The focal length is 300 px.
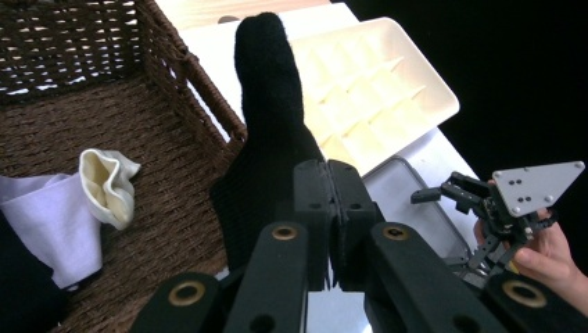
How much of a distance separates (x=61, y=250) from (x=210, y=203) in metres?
0.135

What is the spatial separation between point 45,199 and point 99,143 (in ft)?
0.297

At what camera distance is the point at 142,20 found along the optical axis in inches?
11.61

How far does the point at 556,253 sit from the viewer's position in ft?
1.145

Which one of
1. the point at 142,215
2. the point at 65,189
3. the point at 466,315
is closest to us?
the point at 466,315

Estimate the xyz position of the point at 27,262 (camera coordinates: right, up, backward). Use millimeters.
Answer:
(-192, -69, -215)

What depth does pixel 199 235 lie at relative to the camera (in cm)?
31.5

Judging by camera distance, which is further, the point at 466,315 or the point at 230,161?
the point at 230,161

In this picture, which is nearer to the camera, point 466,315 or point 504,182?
point 466,315

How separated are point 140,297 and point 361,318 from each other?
0.242m

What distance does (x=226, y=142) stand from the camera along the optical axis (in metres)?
0.299

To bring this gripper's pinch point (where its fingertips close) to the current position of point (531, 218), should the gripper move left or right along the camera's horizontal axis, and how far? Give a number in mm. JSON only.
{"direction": "right", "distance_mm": 250}

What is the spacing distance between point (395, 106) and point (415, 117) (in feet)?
0.116

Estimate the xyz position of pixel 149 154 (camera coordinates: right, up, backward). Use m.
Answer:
(-0.160, 0.013, -0.329)

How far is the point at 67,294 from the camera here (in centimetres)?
24.9

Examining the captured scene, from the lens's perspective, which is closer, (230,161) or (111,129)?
(230,161)

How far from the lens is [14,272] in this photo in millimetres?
208

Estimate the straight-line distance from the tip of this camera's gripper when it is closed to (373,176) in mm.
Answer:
351

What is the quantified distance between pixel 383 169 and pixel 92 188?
1.216 ft

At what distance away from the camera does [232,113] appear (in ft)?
0.837

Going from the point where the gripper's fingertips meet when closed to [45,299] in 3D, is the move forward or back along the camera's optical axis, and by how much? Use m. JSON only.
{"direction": "forward", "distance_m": 0.109}

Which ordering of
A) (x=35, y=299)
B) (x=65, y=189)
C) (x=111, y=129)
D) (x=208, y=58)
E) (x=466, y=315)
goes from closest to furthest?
(x=466, y=315), (x=35, y=299), (x=65, y=189), (x=111, y=129), (x=208, y=58)

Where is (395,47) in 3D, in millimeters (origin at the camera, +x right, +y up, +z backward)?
(175, 205, -518)

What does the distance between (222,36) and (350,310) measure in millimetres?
411

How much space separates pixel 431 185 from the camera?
48.9cm

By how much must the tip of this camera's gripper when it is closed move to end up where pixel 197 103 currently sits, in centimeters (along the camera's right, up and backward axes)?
(-10.7, 7.1, -19.0)

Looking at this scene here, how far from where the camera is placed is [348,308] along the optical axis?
353 mm
